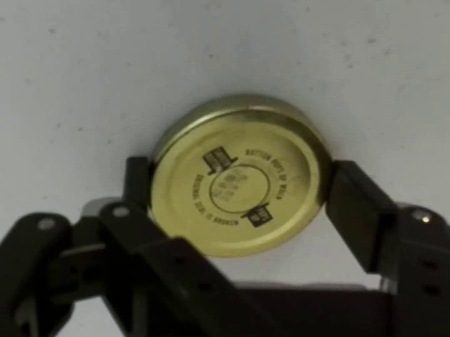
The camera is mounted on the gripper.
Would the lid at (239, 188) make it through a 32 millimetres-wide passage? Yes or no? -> no
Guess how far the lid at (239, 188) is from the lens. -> Depth: 161 millimetres.
